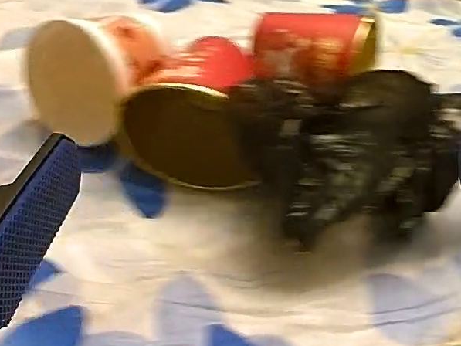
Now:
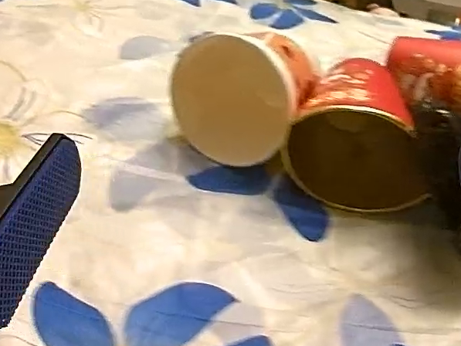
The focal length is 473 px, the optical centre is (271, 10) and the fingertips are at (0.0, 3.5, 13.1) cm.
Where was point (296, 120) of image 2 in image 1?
[124, 100]
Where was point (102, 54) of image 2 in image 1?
out of view
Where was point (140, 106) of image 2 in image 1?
[5, 93]
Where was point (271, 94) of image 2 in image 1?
[101, 73]
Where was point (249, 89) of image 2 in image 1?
[82, 69]
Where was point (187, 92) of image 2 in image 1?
[39, 77]
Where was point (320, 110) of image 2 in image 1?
[144, 88]
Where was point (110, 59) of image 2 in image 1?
out of view
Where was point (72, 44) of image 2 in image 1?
out of view
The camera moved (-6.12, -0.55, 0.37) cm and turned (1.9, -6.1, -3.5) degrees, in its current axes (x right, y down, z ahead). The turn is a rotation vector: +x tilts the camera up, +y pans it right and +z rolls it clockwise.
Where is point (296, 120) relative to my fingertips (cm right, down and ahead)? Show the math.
Same point in image 1: (124, 100)
Lens distortion: small
Corrected for the turn = (124, 100) rotated by (-1.9, 6.1, 3.5) degrees = (171, 106)
Parallax in x = 171 - 296 = -125 px
Pixels from centre = 171 - 271 = -100 px
Depth = (focal length * move right - pixels from centre * move ahead) / parallax = (473 * (-6.12) - (-100) * 0.37) / (-125) = (-2894.76 - (-37)) / (-125) = -2857.76 / (-125) = 22.9 cm
Right of the camera = (x - centre x) * depth / focal length = (296 - 271) * 22.9 / 473 = 1.2 cm
Down from the camera = (y - centre y) * depth / focal length = (120 - 10) * 22.9 / 473 = 5.3 cm
From the fingertips = (right, down, depth) - fingertips = (1.2, 5.3, 22.9) - (0.0, 3.5, 13.1) = (1.2, 1.8, 9.8) cm
Between the fingers? no
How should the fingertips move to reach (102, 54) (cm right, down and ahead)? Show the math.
Same point in image 1: out of view, so can't triangulate
Depth by eye ~ 30.4 cm
Right of the camera ~ -11.4 cm
Down from the camera ~ 3.0 cm
From the fingertips = (right, down, depth) - fingertips = (-11.4, 3.0, 30.4) - (0.0, 3.5, 13.1) = (-11.4, -0.5, 17.3) cm
Between the fingers? no
